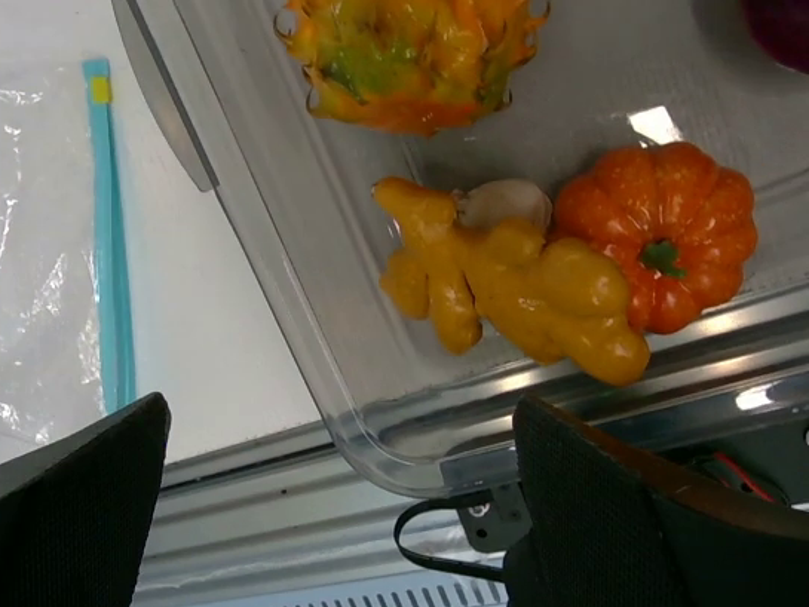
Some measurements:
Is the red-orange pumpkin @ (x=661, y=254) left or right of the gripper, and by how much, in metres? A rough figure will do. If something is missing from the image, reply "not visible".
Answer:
0.13 m to the right
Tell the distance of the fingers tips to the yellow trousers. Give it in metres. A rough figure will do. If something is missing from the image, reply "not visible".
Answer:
not visible
